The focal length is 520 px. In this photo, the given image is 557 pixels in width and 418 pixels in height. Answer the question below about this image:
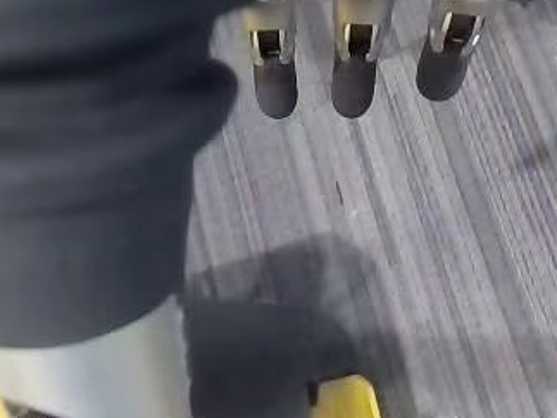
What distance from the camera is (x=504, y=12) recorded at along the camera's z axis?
25.63 inches

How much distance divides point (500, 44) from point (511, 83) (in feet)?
0.178

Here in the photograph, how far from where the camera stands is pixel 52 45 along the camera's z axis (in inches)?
1.74

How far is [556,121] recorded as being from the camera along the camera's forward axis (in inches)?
23.49

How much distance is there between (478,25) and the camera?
0.446 feet

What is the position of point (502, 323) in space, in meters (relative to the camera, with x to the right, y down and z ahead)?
(0.252, 0.129, 0.578)

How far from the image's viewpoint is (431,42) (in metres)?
0.152

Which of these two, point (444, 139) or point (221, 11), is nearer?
point (221, 11)

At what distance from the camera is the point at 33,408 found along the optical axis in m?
0.063

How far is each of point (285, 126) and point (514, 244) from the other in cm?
35.7

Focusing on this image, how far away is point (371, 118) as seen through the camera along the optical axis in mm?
708

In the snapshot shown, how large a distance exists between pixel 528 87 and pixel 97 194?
2.170ft

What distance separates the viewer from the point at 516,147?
611 mm

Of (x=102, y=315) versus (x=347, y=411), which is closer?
(x=102, y=315)

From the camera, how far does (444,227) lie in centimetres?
63.1

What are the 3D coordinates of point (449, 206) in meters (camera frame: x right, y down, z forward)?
(0.207, -0.003, 0.634)

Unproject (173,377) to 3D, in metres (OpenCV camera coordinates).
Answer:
(-0.014, 0.023, 0.070)

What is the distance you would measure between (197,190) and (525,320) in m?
0.510

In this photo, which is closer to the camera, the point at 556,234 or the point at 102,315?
the point at 102,315

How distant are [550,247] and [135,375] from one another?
598 mm
